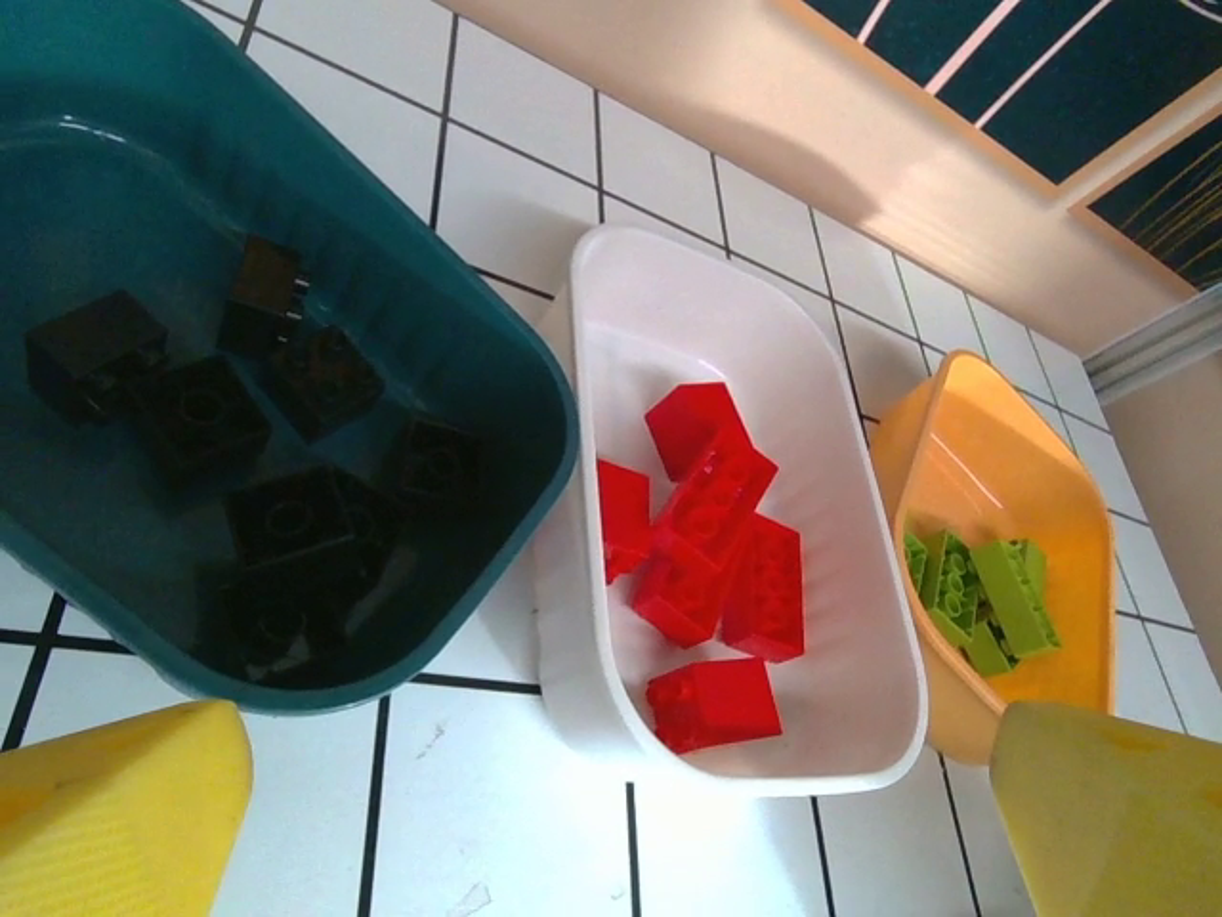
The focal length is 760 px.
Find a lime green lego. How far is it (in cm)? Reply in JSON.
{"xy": [1012, 593], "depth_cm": 41.7}
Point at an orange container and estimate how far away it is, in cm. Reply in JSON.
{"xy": [969, 463], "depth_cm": 53.0}
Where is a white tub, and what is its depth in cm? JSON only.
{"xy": [652, 316], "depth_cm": 39.4}
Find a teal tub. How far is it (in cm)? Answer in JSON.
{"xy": [149, 148], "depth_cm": 29.0}
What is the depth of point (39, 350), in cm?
21.8
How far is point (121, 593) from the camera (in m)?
0.226
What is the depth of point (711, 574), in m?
0.309
